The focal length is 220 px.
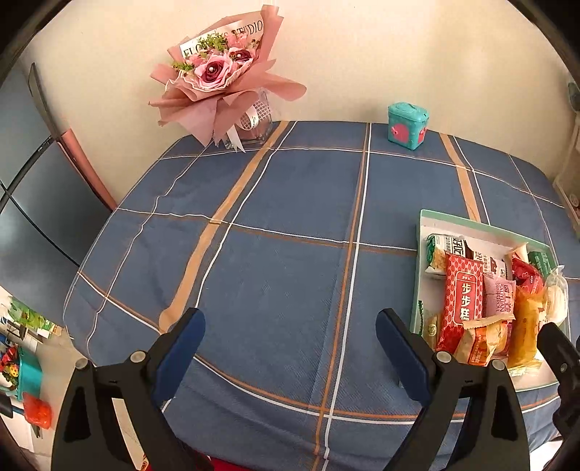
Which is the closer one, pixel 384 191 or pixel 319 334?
pixel 319 334

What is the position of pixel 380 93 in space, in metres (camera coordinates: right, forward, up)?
(0.225, 0.414, 0.380)

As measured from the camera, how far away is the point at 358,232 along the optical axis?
0.302 meters

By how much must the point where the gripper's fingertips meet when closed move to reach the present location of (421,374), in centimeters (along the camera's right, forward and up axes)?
(4.8, -7.0, -1.0)

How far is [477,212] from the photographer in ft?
0.914

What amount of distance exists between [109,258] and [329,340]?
477 millimetres

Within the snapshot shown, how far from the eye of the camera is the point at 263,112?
15.19 inches

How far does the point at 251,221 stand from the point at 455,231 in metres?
0.322

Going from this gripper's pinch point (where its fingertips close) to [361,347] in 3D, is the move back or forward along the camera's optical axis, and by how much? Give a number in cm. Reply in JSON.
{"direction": "forward", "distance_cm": 8.5}

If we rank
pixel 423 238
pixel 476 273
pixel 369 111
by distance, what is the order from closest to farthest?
pixel 476 273 → pixel 423 238 → pixel 369 111

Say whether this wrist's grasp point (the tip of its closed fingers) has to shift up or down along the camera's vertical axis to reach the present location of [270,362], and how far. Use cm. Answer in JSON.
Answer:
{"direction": "down", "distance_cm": 9.1}

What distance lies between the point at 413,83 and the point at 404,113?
135 millimetres

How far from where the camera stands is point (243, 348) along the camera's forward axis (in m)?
0.238

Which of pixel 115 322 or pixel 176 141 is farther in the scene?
pixel 176 141

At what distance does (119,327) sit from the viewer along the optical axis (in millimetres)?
278

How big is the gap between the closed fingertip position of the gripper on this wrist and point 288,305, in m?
0.135

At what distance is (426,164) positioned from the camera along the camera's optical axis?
0.358m

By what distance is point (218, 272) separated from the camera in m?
0.306

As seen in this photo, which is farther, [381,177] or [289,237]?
[381,177]

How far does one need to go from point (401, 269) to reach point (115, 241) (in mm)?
575

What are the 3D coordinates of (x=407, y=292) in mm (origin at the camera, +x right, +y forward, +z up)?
(144, 239, -53)

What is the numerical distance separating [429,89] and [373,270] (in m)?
0.477

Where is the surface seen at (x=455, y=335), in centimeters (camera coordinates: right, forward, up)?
(17.2, 16.9, -9.0)

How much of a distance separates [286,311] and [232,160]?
375 mm

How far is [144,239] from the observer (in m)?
0.384

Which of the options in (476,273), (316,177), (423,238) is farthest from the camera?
(316,177)

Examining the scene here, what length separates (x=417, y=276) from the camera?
225mm
